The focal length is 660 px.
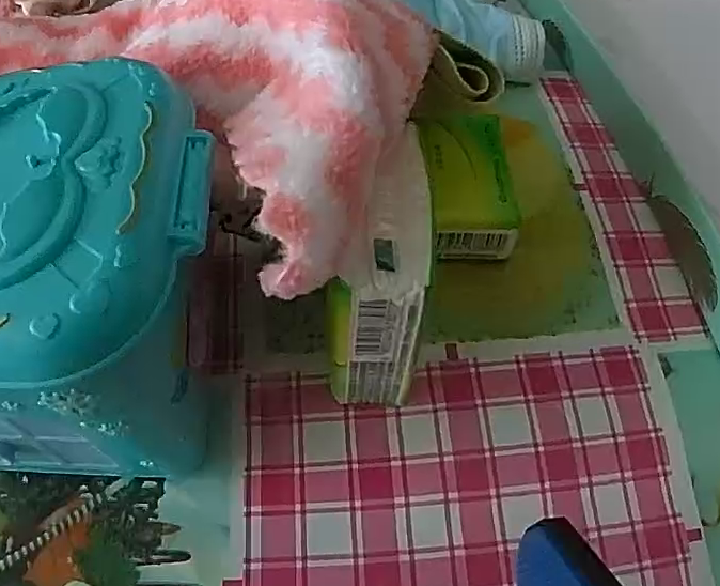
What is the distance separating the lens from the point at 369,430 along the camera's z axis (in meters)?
0.180

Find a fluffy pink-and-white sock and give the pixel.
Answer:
(239,72)

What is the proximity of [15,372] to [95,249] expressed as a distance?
0.025m

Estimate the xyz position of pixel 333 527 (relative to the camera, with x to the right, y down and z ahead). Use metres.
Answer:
(-0.006, 0.061, 0.164)

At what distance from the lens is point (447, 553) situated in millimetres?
160

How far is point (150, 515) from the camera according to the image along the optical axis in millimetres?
163

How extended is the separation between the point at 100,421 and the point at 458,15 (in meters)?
0.205

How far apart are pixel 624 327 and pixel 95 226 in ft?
0.537

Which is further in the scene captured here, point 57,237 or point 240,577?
point 240,577

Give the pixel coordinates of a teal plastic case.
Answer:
(15, 253)

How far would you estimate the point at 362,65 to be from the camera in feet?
0.400

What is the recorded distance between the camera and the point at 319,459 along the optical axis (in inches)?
6.89

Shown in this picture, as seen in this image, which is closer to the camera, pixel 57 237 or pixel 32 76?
pixel 57 237

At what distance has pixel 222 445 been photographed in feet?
0.578

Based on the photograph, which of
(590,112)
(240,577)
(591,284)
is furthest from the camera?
(590,112)

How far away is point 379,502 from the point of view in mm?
168

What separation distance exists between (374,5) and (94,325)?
9.3 cm

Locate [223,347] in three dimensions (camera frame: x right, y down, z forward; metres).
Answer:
(-0.041, 0.016, 0.193)

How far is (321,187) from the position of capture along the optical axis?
0.110 meters
